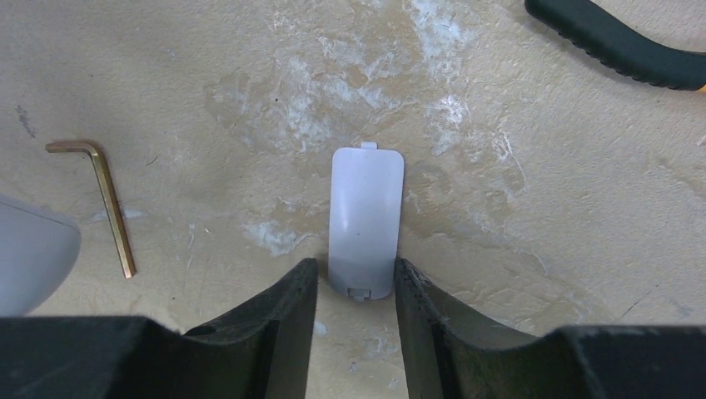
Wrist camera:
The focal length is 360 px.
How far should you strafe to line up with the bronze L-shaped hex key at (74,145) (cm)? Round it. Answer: left by 11 centimeters
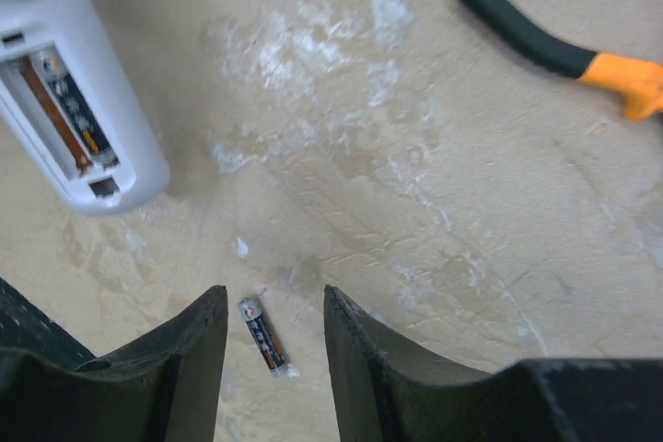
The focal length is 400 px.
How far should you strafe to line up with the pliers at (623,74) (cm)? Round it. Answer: right by 14 centimeters
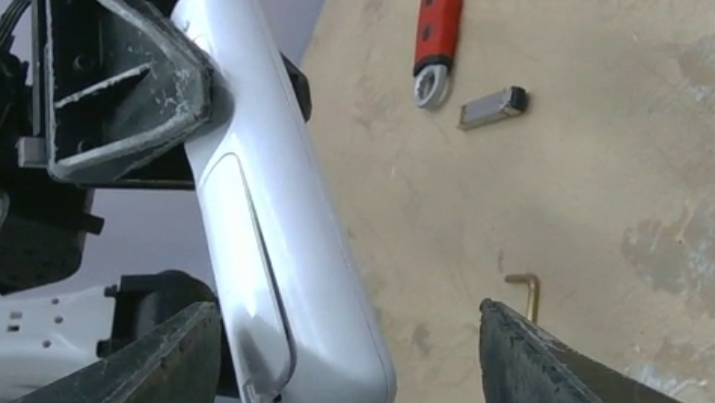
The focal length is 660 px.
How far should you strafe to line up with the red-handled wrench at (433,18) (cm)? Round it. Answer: right by 6 centimeters
